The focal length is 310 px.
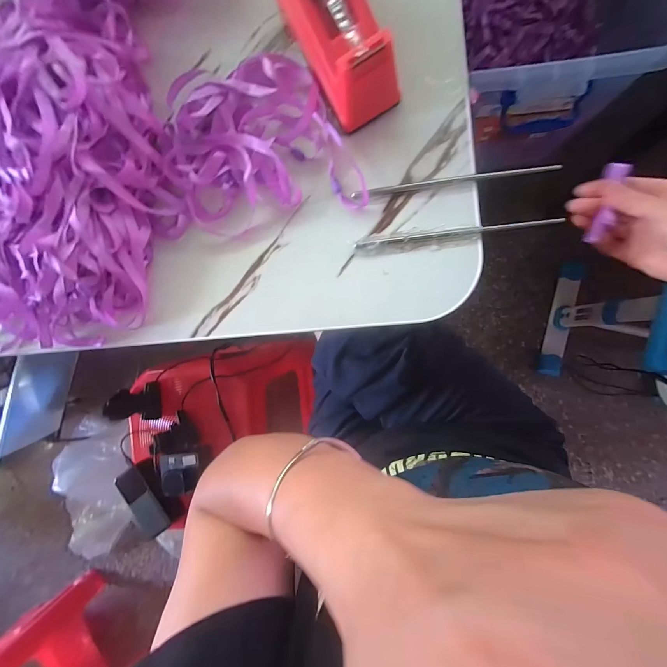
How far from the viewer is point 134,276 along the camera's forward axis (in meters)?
0.323

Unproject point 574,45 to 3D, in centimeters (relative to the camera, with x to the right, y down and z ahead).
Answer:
(39.8, -47.6, 51.5)

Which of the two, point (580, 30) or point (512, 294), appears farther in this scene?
point (512, 294)

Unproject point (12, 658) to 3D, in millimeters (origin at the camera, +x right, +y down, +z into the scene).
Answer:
(-888, 900, 863)

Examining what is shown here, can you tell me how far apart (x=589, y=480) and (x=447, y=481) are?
3.227ft

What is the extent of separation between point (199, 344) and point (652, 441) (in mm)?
1406

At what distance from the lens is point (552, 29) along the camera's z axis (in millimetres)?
485

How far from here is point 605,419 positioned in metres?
0.911

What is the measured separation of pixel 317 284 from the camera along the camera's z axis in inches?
12.34

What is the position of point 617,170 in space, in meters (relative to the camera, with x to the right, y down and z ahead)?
(0.249, -0.143, 0.273)

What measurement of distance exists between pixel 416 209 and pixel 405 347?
0.491ft

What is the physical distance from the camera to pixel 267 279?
321 millimetres

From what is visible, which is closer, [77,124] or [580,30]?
[77,124]

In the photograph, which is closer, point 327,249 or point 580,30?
point 327,249

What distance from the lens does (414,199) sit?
0.298 meters

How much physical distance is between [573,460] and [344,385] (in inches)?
36.05

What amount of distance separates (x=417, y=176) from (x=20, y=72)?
1.188 ft

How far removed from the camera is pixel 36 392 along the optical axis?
28.60 inches

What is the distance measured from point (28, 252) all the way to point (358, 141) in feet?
1.105

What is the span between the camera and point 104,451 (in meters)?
0.821

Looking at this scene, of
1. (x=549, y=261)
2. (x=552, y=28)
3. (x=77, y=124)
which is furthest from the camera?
(x=549, y=261)

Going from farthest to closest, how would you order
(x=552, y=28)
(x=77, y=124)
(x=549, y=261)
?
(x=549, y=261) → (x=552, y=28) → (x=77, y=124)

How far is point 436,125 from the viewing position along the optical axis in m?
0.296
